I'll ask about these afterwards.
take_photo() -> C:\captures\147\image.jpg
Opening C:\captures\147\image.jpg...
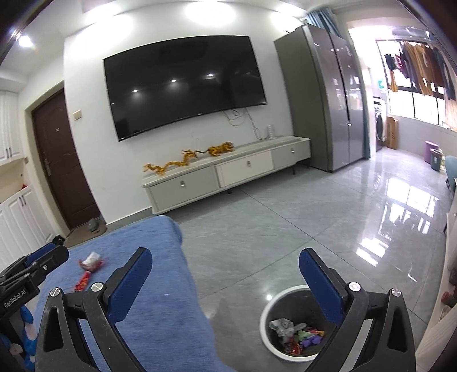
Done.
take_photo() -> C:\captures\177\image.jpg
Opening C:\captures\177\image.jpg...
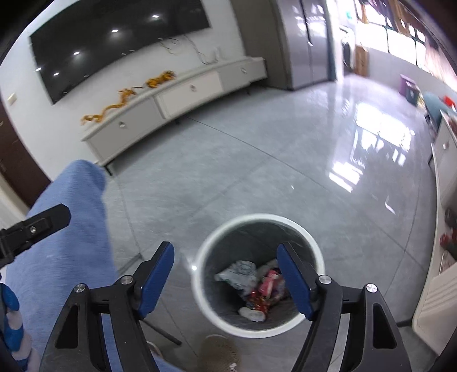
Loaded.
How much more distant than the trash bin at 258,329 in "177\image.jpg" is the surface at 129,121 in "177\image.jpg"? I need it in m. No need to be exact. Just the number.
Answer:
0.84
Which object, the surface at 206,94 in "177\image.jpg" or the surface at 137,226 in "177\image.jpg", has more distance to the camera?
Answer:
surface at 206,94 in "177\image.jpg"
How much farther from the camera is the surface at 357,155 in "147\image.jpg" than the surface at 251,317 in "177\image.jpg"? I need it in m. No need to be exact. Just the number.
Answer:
1.45
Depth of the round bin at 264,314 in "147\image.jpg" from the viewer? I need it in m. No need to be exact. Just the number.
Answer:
0.40
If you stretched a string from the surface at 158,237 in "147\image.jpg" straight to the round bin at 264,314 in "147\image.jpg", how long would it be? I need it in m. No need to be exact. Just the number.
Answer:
0.39
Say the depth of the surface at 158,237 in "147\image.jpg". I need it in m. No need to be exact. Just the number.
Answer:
0.50
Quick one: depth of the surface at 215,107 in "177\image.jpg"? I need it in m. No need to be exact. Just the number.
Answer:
1.51
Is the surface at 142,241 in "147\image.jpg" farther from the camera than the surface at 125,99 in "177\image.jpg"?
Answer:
Nope.
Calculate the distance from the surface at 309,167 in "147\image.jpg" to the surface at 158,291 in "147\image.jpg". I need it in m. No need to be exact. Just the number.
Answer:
2.16
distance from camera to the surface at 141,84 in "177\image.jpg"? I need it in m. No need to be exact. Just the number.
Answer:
1.15
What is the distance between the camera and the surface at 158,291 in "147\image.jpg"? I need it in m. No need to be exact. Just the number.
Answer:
0.31
